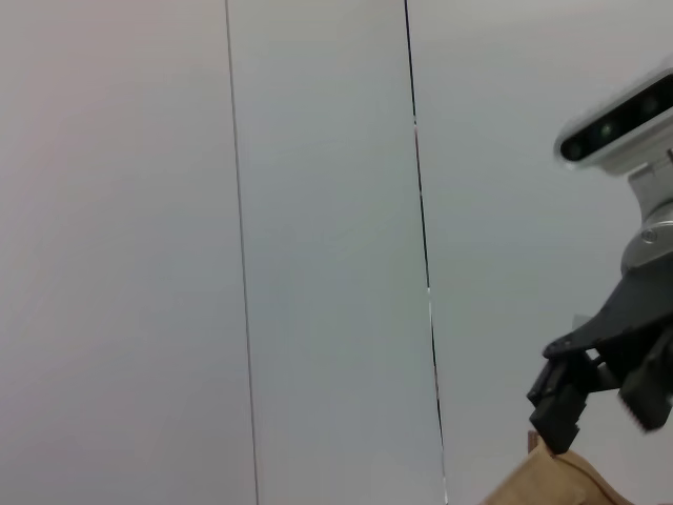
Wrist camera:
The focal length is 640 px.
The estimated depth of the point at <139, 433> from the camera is 18.0 inches.
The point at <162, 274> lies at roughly 19.2 inches from the camera.
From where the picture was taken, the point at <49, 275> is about 16.1 inches away.
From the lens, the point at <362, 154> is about 31.0 inches away.
